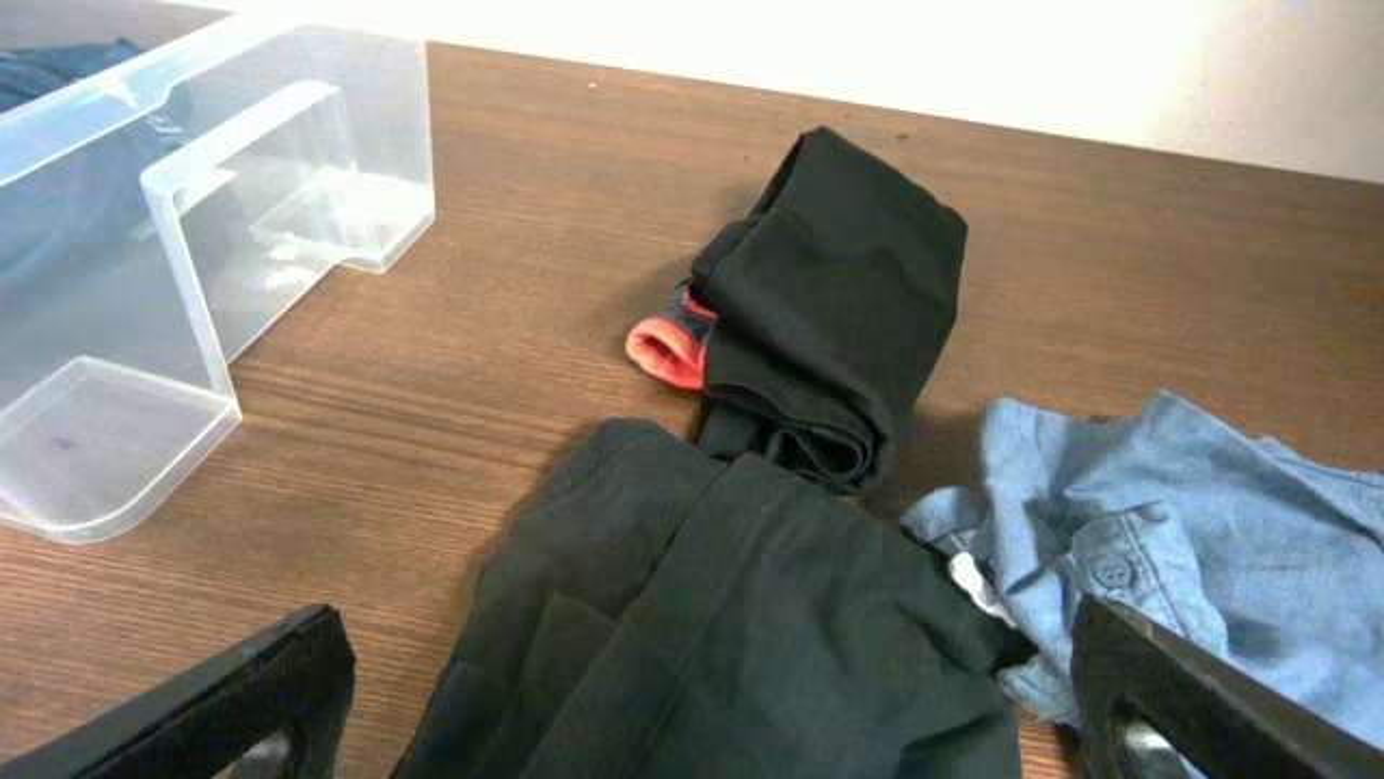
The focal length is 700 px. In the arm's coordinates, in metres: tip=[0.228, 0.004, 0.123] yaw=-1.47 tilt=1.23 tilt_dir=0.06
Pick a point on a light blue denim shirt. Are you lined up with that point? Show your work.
Light blue denim shirt: pixel (1214, 542)
Where the gripper would land if lowered straight down: below the image
Error right in the image: about 0.181 m
Error up in the image: about 0.084 m
Image right, in the arm's axes = (cos(yaw), sin(yaw)) = (cos(-1.47), sin(-1.47)) = (0.101, -0.995)
Image up, in the arm's axes = (-sin(yaw), cos(yaw)) = (0.995, 0.101)
Move = error right * image right + error up * image up = 0.181 * (0.101, -0.995) + 0.084 * (0.995, 0.101) = (0.102, -0.172) m
Target = tip + move = (0.228, 0.004) + (0.102, -0.172) = (0.330, -0.168) m
Distance to move = sqrt(0.102^2 + (-0.172)^2) = 0.200 m
Lined up (within 0.02 m)? 0.200 >= 0.02, so no
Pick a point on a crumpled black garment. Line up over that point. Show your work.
Crumpled black garment: pixel (736, 609)
Where the gripper would land if lowered straight down: below the image
Error right in the image: about 0.027 m
Error up in the image: about 0.066 m
Image right, in the arm's axes = (cos(yaw), sin(yaw)) = (cos(-1.47), sin(-1.47)) = (0.101, -0.995)
Image up, in the arm's axes = (-sin(yaw), cos(yaw)) = (0.995, 0.101)
Move = error right * image right + error up * image up = 0.027 * (0.101, -0.995) + 0.066 * (0.995, 0.101) = (0.068, -0.020) m
Target = tip + move = (0.228, 0.004) + (0.068, -0.020) = (0.296, -0.016) m
Distance to move = sqrt(0.068^2 + (-0.020)^2) = 0.071 m
Lined up before the move (within 0.02 m)? 0.071 >= 0.02, so no
